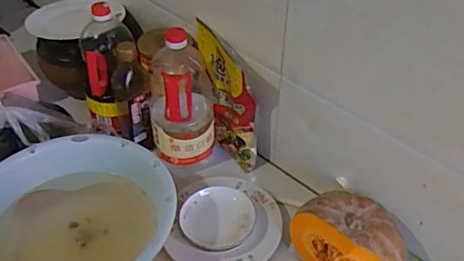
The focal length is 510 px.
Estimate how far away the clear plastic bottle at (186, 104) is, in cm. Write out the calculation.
Edge pixels: (174, 27), (186, 165)
Physical span ≈ 25.7 cm
Span in pixels = √((186 - 174)² + (165 - 27)²) = 139 px
Distance from the camera = focal length · physical span / span in pixels = 510 · 25.7 / 139 = 94.3 cm
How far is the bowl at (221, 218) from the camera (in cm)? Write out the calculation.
Edge pixels: (178, 218), (255, 218)
Physical span ≈ 13.3 cm
Span in pixels = 255 - 178 = 77 px
Distance from the camera = focal length · physical span / span in pixels = 510 · 13.3 / 77 = 88.1 cm
